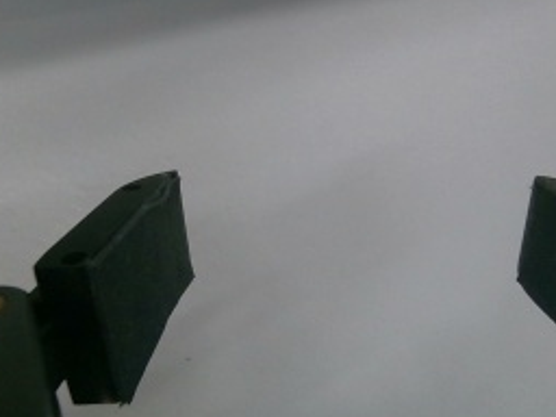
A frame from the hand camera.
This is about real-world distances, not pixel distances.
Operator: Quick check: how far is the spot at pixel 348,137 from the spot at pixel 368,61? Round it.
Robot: 0.04 metres
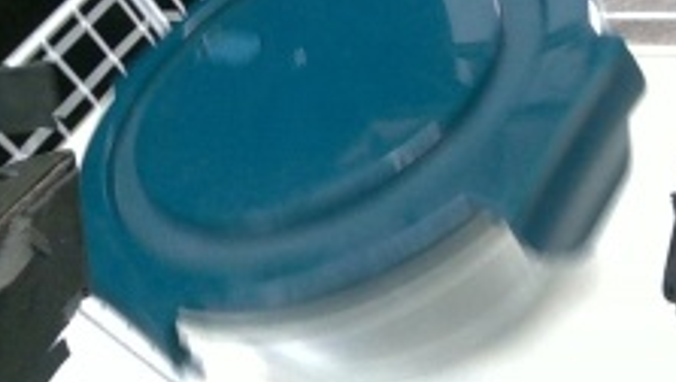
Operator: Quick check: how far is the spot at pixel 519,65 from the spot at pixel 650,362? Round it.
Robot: 0.25 metres
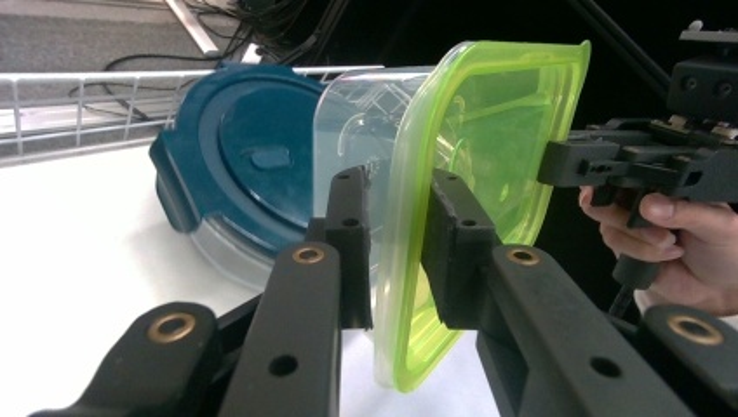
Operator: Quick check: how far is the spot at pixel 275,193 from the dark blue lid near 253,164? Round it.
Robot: 0.02 metres
